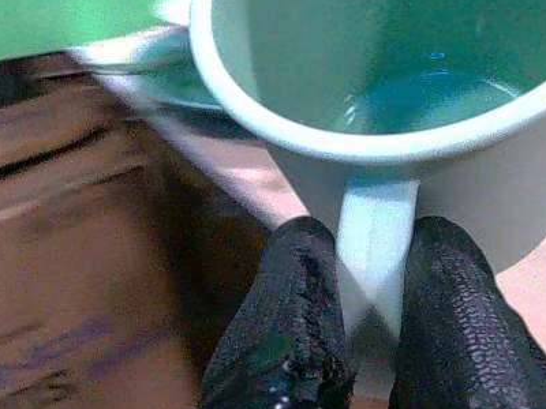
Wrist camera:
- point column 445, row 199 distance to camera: 88 mm
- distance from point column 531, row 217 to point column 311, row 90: 68 mm
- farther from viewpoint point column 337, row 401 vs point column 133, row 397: point column 133, row 397
